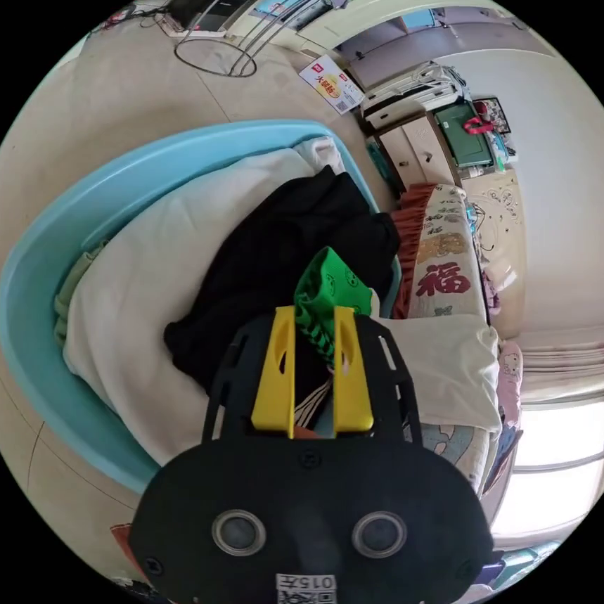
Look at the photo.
Question: Nearer to camera: the spot at (238, 230), or the spot at (358, 263)?
Answer: The spot at (238, 230)

Question: Is the gap between the camera and the spot at (379, 268) smaller than 50 centimetres?
Answer: Yes

Question: Estimate how far from the lens the spot at (359, 261) is.
Answer: 36.0 centimetres

Question: I'm trying to figure out if the spot at (164, 392) or the spot at (208, 219) is closer to the camera. Which?
Answer: The spot at (164, 392)

Question: depth from camera for the spot at (307, 220)
Answer: 31.4 centimetres

Question: Calculate the distance from the spot at (359, 261) to the spot at (358, 263).
Answer: 0.5 centimetres

